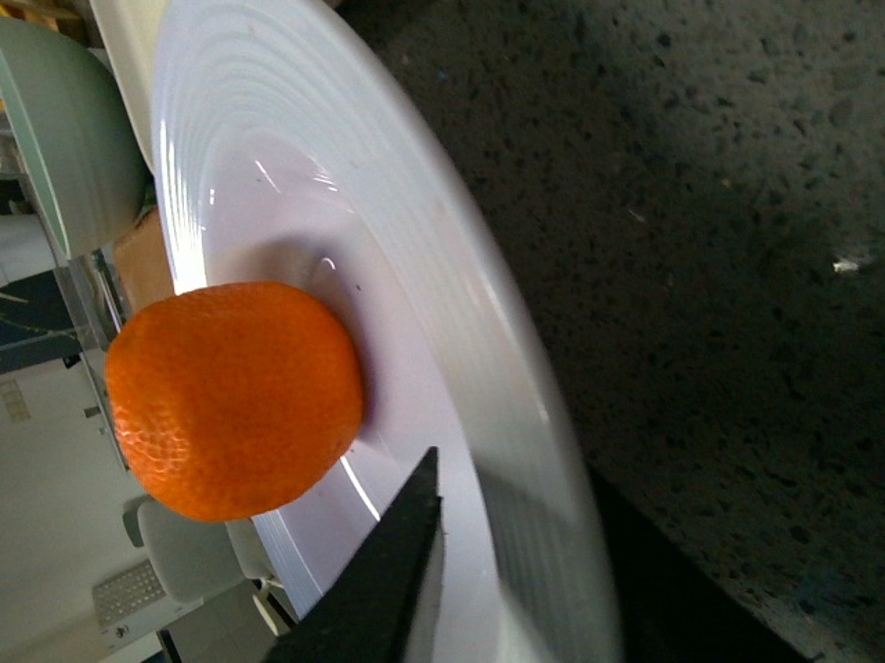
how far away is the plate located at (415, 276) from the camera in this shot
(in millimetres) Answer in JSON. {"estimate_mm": 71}
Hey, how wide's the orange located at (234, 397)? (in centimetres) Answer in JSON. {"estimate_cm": 6.2}
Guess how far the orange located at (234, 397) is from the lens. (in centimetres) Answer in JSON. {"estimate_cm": 13.1}
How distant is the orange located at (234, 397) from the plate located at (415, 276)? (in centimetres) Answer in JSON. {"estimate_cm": 7.9}
